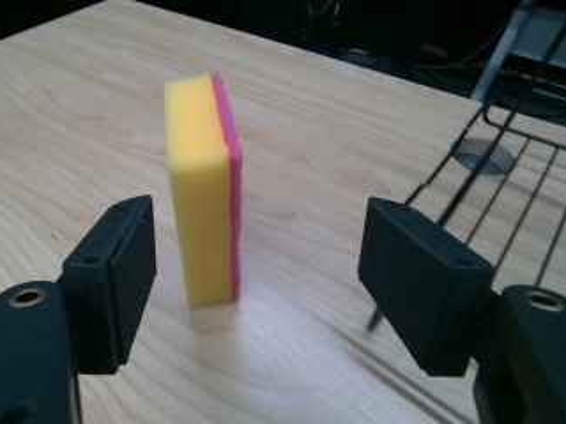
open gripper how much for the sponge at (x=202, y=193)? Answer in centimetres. 2.8 centimetres
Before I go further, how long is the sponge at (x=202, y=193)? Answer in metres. 0.124 metres
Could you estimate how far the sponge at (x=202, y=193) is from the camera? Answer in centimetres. 15.8 centimetres
